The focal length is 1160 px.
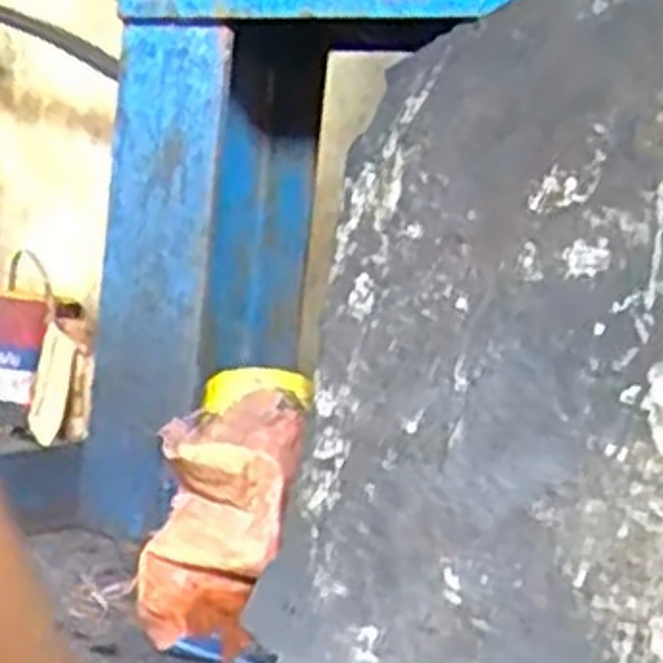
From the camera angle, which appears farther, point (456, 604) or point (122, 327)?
point (122, 327)

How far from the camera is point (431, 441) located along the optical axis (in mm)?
1019

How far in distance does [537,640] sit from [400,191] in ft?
1.516

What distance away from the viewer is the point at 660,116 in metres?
0.880

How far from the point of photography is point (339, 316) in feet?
3.874

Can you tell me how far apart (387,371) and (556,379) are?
223 millimetres

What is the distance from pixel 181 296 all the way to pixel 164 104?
0.225 m

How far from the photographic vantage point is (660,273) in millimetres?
854

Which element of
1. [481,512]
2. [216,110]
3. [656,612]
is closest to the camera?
[656,612]

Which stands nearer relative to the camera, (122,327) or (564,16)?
(564,16)

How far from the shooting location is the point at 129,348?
4.437 ft

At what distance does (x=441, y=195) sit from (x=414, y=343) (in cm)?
14.2

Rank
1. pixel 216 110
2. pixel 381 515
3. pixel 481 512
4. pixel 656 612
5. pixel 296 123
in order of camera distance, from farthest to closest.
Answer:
pixel 296 123
pixel 216 110
pixel 381 515
pixel 481 512
pixel 656 612

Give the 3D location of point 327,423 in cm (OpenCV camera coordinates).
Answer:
(-0.4, 9.2, 115.8)

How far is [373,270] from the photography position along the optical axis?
3.771 feet

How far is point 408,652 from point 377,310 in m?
0.326

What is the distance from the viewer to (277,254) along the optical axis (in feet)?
4.743

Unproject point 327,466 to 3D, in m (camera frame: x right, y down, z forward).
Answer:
(-0.004, 0.132, 1.145)

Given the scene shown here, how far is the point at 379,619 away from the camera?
1016 millimetres

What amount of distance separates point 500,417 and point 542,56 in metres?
0.338

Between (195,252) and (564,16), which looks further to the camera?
(195,252)

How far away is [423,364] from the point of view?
3.419 ft

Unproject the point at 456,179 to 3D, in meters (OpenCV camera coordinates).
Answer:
(0.114, -0.139, 1.067)
